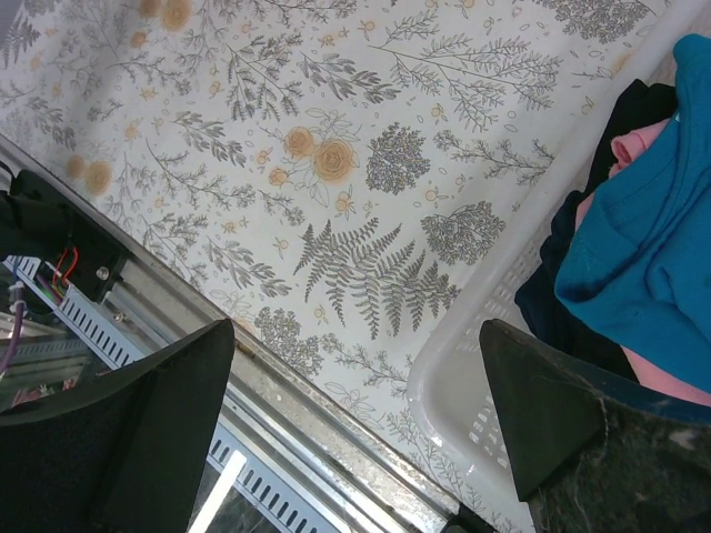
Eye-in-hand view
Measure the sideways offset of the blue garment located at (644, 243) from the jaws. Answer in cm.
I'd say 13.6 cm to the right.
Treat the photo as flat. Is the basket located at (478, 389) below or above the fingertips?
The basket located at (478, 389) appears below the fingertips in the photo.
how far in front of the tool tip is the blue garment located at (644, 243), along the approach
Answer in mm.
That'd be 60 mm.
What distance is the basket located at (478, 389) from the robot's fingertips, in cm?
About 19.2 cm.
